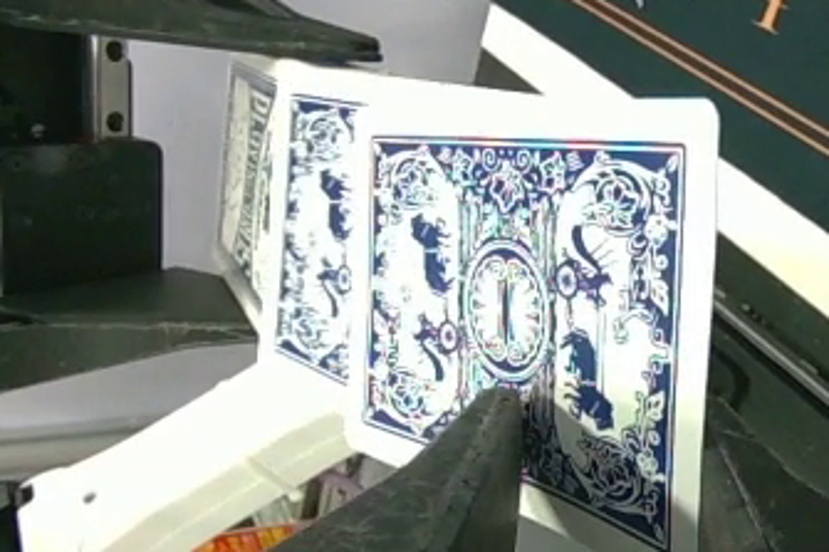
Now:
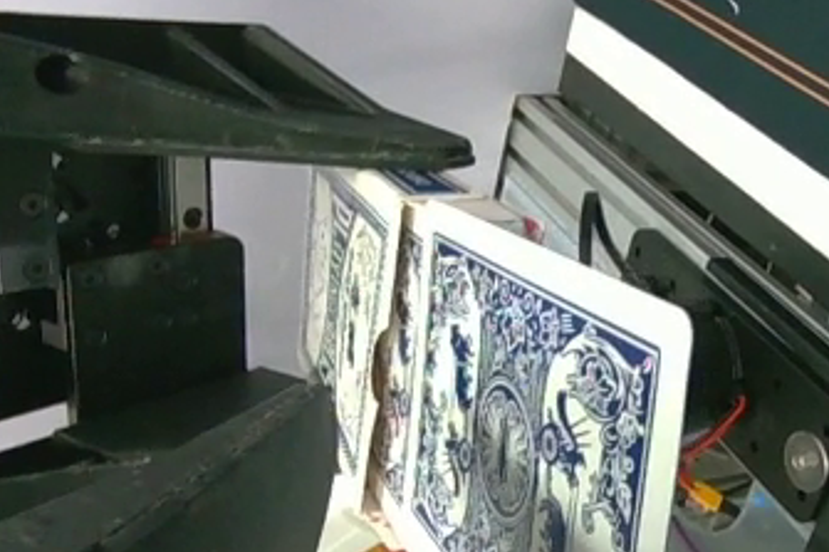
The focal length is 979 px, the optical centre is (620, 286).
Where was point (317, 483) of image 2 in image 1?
moved
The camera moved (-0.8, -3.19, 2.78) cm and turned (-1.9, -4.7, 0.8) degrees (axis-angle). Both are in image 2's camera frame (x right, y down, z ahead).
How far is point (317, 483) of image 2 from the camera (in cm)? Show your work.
Match in image 1: it moved, so can't triangulate
Depth ≈ 13.9 cm
